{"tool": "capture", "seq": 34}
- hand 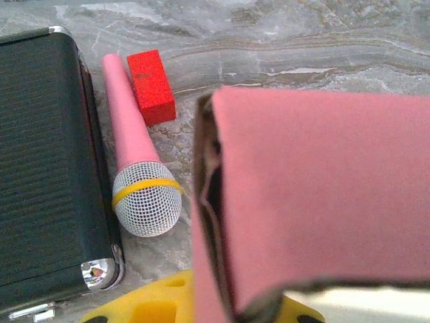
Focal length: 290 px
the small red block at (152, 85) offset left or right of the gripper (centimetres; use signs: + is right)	-4.3
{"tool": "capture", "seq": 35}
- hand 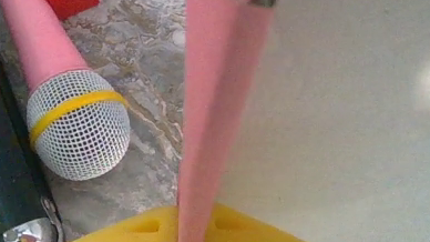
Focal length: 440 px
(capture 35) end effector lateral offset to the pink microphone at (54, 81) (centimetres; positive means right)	-6.3
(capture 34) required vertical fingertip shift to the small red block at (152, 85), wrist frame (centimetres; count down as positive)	-3.5
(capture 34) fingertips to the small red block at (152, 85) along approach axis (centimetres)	19.1
